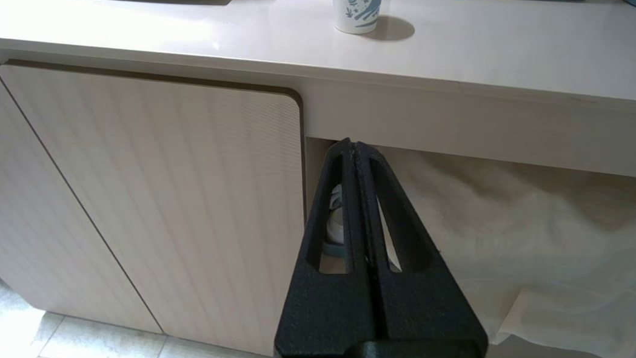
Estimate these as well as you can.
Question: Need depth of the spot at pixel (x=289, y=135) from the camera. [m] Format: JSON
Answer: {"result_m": 0.491}

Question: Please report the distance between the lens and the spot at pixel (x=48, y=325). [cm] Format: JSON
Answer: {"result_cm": 113.4}

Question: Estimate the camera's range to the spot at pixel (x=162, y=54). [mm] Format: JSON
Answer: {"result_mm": 449}

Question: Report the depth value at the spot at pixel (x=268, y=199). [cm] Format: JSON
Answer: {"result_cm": 58.6}

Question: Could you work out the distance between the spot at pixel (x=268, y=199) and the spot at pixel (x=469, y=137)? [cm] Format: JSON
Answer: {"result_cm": 29.1}

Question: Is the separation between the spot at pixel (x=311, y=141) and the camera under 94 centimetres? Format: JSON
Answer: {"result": true}

